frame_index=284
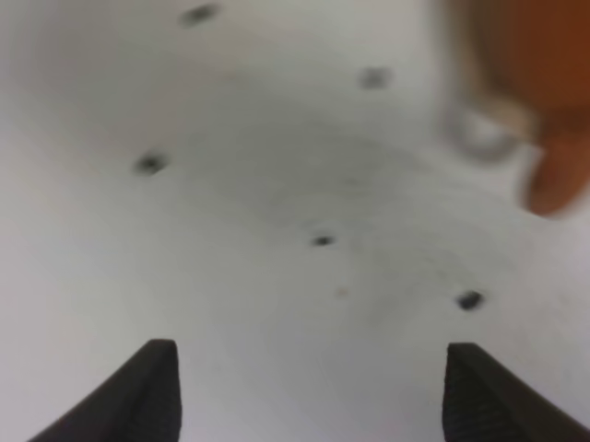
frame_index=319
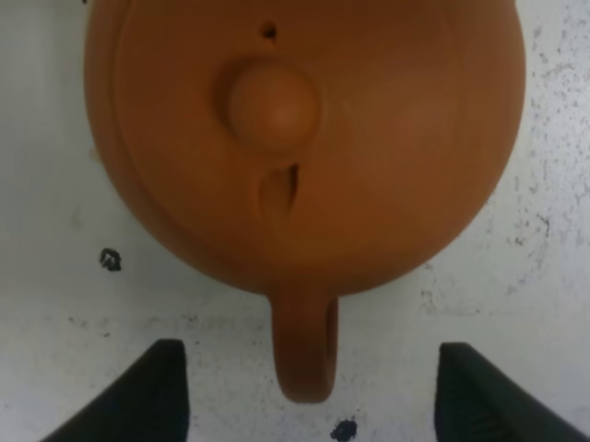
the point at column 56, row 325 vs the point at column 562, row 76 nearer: point at column 562, row 76
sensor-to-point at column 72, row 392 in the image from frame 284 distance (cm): 27.8
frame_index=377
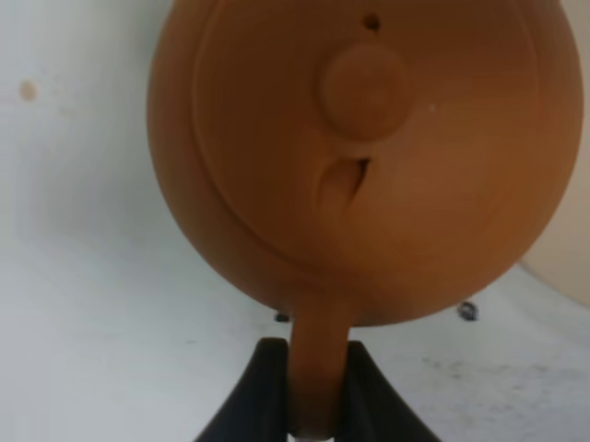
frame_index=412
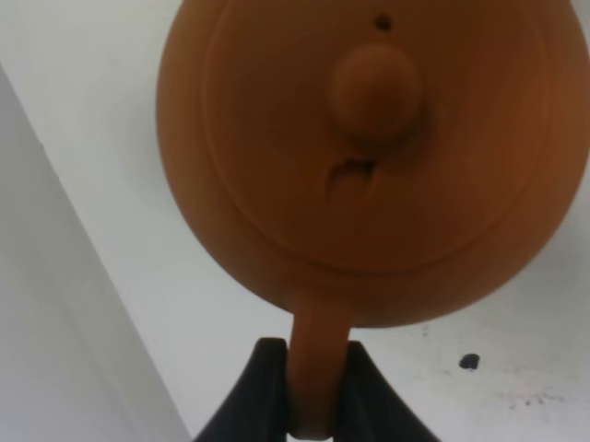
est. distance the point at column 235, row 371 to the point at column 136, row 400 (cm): 11.3
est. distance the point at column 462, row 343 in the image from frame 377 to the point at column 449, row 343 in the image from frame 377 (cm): 0.5
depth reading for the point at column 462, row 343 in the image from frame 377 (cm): 21.1
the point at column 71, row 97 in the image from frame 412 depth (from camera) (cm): 32.4
